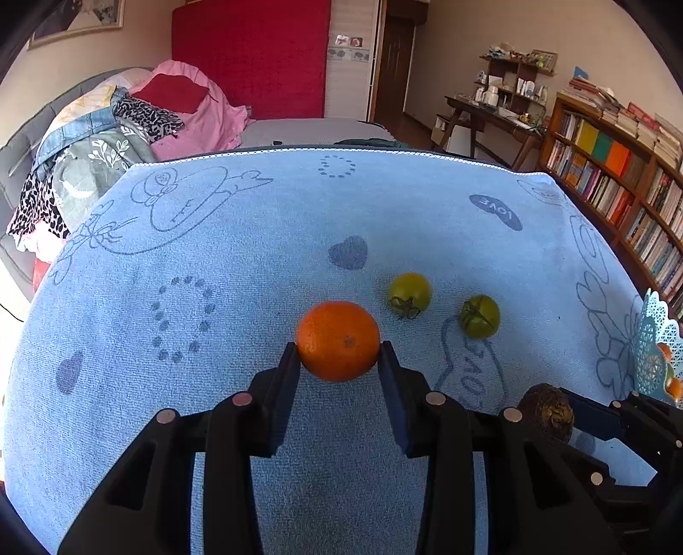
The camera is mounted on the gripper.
Q: Estimate how far from the lens the spot at 233,113 is.
A: 150.1 cm
Q: Is the spot at 492,220 nearer to the camera than the spot at 278,107, or the other way round?
A: the spot at 492,220
Q: Which is closer: the spot at 305,257, the spot at 452,79?
A: the spot at 305,257
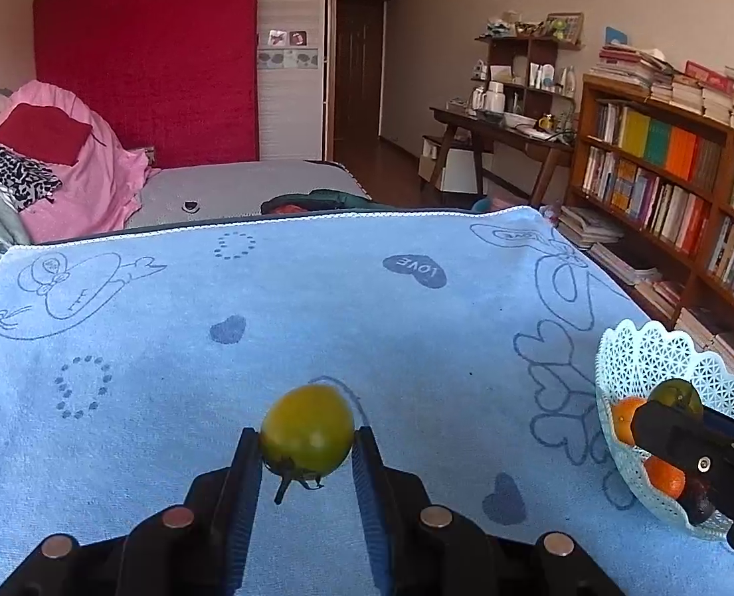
Q: Estimate how far from the lens the spot at 424,265 is.
A: 46.4 cm
Q: Is the spot at 268,127 nearer to the camera than the spot at 409,267, or the other way round?
A: the spot at 409,267
Q: Which is closer: the spot at 558,327, the spot at 76,101?
A: the spot at 558,327
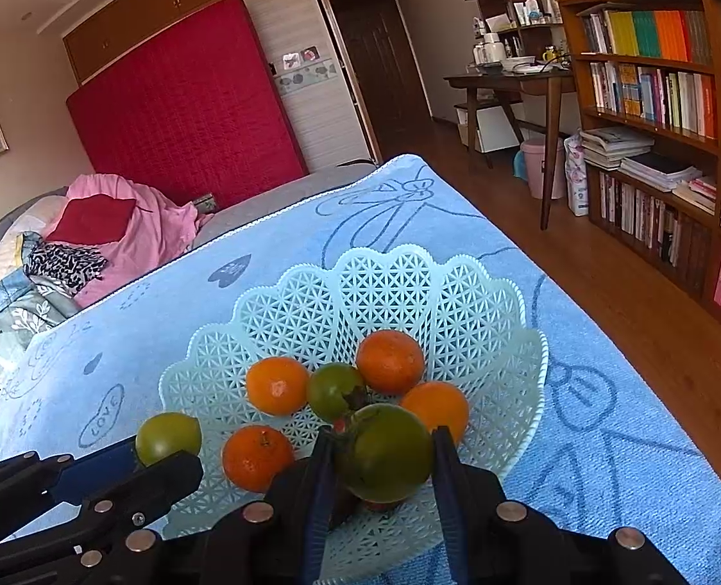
Q: Estimate how far from the lens the spot at 481,503 is.
A: 7.8 cm
Q: Is the spot at 491,286 nearer to the camera than the spot at 511,158, or the other way round?
A: the spot at 491,286
Q: Which is closer: the spot at 562,209, the spot at 179,85?
A: the spot at 562,209
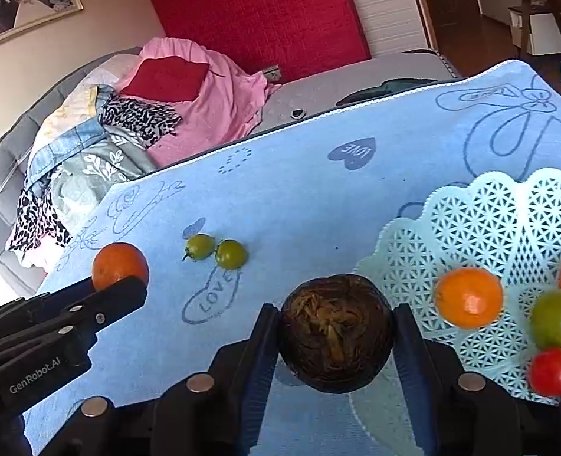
Q: Estimate how far from the lens the spot at 43,114 is.
A: 170.3 cm
Q: Is the spot at 409,40 nearer to the camera than the spot at 415,59, or the other way round?
A: the spot at 415,59
Q: Which is closer: the spot at 197,328, the spot at 284,74?
A: the spot at 197,328
